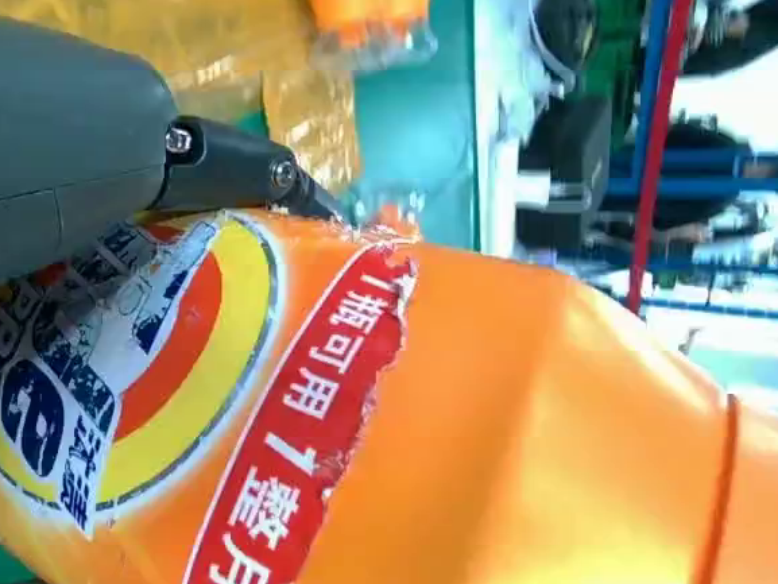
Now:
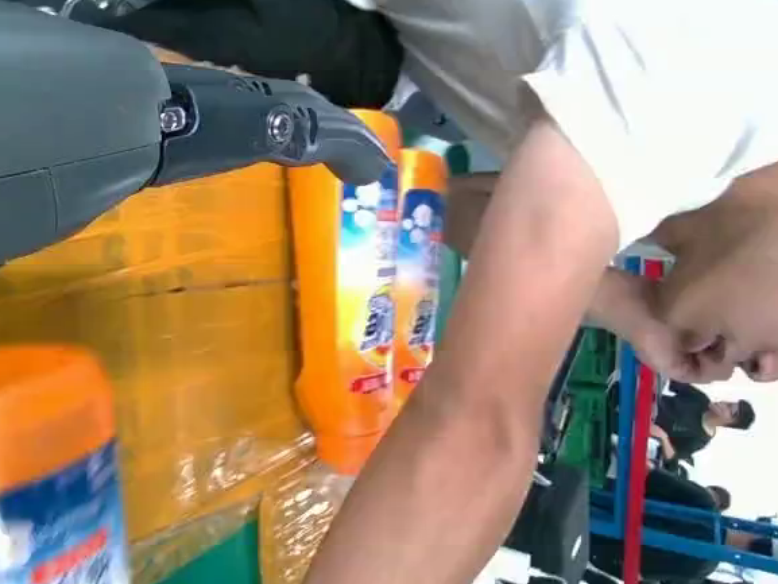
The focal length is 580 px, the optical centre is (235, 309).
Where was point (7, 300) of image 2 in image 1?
out of view
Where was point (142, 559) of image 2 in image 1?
hidden
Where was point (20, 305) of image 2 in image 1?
out of view
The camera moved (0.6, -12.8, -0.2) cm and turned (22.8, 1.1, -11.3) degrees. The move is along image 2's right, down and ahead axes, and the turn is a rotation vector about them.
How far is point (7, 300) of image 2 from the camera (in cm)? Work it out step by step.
Same point in image 1: out of view, so can't triangulate
Depth by eye ≈ 27.5 cm
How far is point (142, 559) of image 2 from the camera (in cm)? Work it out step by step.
Same point in image 1: hidden, so can't triangulate
Depth by eye ≈ 35.6 cm
